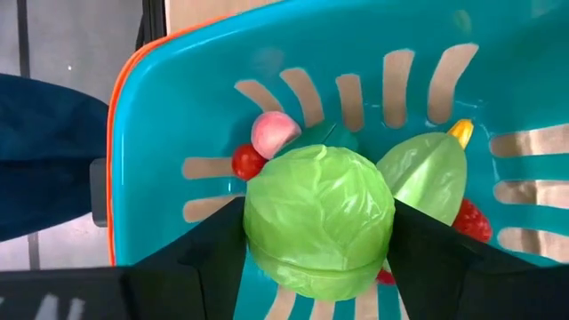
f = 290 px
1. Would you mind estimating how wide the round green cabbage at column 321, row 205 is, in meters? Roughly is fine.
roughly 0.05 meters
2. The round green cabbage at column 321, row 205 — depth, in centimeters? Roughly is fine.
roughly 8 centimeters
